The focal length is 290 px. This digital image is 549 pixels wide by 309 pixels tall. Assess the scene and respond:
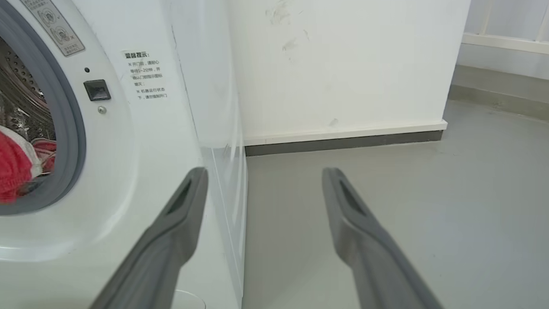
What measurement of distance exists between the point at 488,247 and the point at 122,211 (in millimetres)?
754

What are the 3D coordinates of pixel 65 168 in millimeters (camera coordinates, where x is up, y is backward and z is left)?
(-17, -351, 263)

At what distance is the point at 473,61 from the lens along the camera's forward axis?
55.49 inches

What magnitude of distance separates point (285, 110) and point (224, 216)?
1.888 ft

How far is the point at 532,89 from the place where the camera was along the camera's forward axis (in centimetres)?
119.9

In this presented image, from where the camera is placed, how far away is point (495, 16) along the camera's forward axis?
124.7cm

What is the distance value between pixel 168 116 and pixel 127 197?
139mm

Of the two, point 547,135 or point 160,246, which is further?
point 547,135

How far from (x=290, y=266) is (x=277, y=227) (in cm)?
12.5

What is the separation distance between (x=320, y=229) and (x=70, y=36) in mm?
644

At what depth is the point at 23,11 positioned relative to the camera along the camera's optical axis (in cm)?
25.8

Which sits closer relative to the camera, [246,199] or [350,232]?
[350,232]

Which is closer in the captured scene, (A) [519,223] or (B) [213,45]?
(B) [213,45]

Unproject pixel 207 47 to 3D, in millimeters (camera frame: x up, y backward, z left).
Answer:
(158, -426, 98)

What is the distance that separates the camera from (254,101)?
37.13 inches

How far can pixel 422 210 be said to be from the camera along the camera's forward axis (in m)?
0.771

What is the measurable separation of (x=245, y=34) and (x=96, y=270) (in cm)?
68.5

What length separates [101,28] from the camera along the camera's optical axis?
9.95 inches

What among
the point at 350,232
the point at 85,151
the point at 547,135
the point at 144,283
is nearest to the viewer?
the point at 144,283

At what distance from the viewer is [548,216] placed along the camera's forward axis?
720mm

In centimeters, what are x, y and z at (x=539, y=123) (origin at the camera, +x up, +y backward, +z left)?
(11.4, -108.2, -97.0)

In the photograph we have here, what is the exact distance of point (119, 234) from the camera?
0.395m

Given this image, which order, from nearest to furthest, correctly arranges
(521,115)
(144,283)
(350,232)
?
(144,283) < (350,232) < (521,115)
